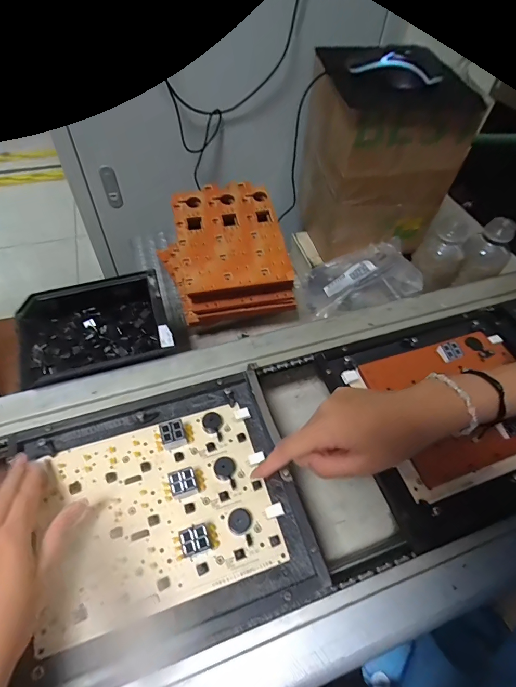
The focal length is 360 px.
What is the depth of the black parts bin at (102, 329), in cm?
47.1
